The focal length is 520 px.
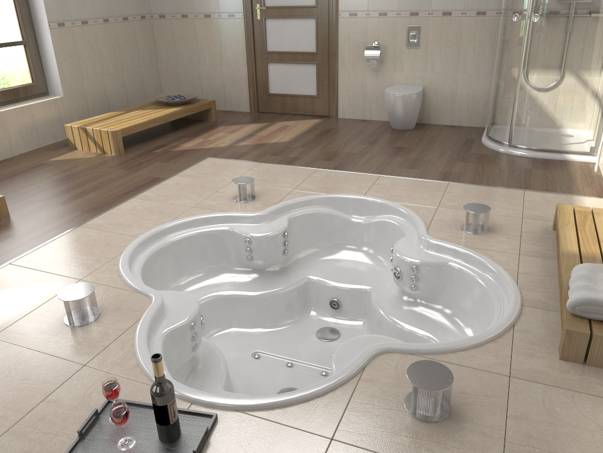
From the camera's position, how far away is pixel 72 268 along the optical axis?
270cm

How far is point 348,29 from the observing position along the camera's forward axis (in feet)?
17.2

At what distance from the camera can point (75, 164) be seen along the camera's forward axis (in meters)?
4.35

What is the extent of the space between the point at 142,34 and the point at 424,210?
4.26 meters

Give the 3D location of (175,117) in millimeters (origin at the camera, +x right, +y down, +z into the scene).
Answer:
(-1233, -1071, 5121)

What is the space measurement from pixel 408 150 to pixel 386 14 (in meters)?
1.51

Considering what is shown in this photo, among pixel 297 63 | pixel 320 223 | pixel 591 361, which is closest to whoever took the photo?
pixel 591 361

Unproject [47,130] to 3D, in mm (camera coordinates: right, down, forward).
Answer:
(-2398, -903, 4929)

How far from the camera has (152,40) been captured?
611 centimetres

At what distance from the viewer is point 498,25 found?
4721mm

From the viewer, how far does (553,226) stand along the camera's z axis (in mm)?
2974

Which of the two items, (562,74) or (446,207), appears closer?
(446,207)

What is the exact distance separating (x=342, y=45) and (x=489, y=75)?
1.47 meters

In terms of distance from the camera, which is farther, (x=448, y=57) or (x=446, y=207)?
(x=448, y=57)

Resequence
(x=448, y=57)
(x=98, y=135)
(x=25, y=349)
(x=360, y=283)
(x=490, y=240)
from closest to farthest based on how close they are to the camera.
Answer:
(x=25, y=349)
(x=490, y=240)
(x=360, y=283)
(x=98, y=135)
(x=448, y=57)

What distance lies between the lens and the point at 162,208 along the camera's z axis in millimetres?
3421

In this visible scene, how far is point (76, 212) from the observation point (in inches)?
134

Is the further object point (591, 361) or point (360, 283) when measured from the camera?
point (360, 283)

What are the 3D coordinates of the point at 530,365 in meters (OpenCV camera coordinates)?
(0.84, 0.51, 1.93)

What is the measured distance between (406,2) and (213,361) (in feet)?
12.8

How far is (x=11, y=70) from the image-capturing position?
471cm

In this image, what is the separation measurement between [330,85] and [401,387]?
4239 millimetres

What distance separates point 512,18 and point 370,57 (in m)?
1.44
